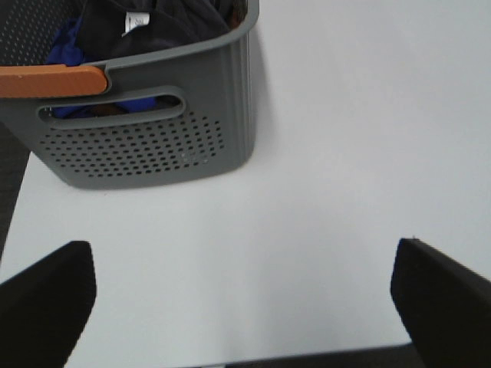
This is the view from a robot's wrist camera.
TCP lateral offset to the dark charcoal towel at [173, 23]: Left by 7.3 cm.
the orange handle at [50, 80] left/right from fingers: Left by 13.6 cm.
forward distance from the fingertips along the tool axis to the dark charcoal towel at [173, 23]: 34.9 cm.
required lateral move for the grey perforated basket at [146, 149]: Left.
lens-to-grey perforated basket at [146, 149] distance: 37.2 cm.
